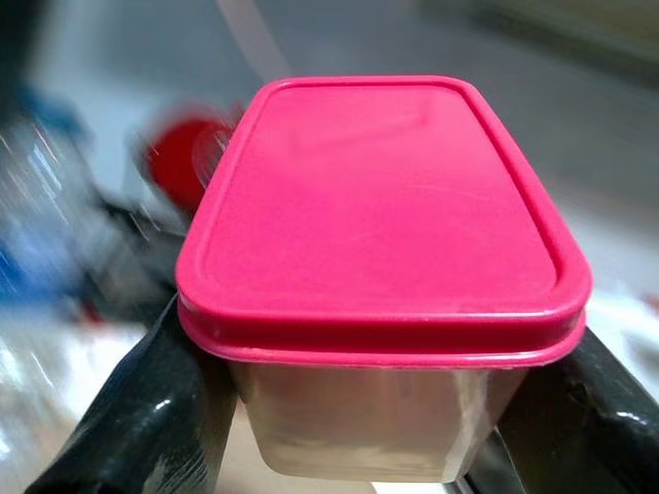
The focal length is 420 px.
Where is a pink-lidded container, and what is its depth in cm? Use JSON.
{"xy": [381, 268], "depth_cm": 6.1}
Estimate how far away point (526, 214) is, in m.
0.067
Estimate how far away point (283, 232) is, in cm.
6.7
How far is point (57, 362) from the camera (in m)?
0.234
